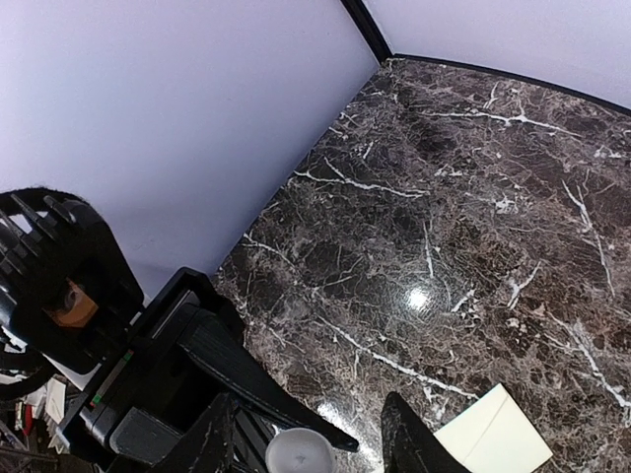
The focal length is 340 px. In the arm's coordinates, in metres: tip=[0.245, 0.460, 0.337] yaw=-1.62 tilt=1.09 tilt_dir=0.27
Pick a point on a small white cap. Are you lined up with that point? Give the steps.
Small white cap: at (299, 450)
Going straight down, the gripper lands at: (455, 410)
Offset right in the picture ≈ -0.005 m
Offset up in the picture ≈ -0.014 m
Picture right, in the arm's axes = (cos(yaw), sin(yaw)) = (cos(-1.62), sin(-1.62)) = (-0.049, -0.999)
Picture up, in the arm's axes = (-sin(yaw), cos(yaw)) = (0.999, -0.049)
Move = offset right * picture right + offset up * picture up = -0.005 * (-0.049, -0.999) + (-0.014) * (0.999, -0.049) = (-0.014, 0.006) m
Target = tip + move = (0.245, 0.460) + (-0.014, 0.006) = (0.231, 0.466) m
Distance to move = sqrt((-0.014)^2 + 0.006^2) = 0.015 m
Lined up (within 0.02 m)? 0.015 < 0.02, so yes
